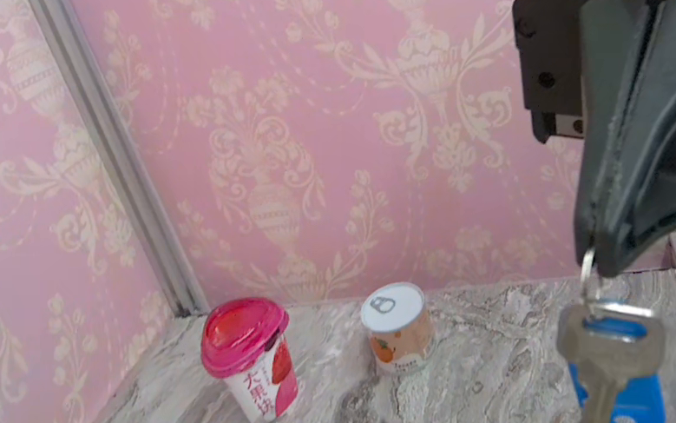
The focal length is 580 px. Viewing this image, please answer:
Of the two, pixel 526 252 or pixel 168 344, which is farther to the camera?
pixel 168 344

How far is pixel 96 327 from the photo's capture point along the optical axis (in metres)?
0.85

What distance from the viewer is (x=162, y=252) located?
0.95m

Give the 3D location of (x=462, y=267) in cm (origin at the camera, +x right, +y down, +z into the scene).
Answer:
(17.9, 6.8, 82.7)

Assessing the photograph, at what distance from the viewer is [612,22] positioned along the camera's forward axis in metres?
0.16

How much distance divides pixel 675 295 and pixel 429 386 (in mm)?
283

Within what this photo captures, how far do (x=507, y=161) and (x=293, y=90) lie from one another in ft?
0.95

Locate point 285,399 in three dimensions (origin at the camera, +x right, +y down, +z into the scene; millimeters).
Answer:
(-55, 191, 698)

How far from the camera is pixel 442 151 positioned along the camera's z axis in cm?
74.5

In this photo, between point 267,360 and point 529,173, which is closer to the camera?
point 267,360

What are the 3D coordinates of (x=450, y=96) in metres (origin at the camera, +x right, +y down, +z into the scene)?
(0.142, -0.135, 0.705)

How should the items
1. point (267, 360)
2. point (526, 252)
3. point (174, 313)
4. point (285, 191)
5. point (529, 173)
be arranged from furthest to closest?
point (174, 313), point (285, 191), point (526, 252), point (529, 173), point (267, 360)

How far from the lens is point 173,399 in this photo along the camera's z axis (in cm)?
79.4

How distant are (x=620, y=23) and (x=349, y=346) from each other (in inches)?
24.62

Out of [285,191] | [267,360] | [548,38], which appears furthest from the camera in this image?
[285,191]

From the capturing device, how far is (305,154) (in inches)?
31.92

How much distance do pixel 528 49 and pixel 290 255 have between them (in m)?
0.73

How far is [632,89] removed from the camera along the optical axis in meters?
0.15

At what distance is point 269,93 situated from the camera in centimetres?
78.1

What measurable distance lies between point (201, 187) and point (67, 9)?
289mm

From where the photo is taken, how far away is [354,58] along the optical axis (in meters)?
0.72

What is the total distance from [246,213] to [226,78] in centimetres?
19.9
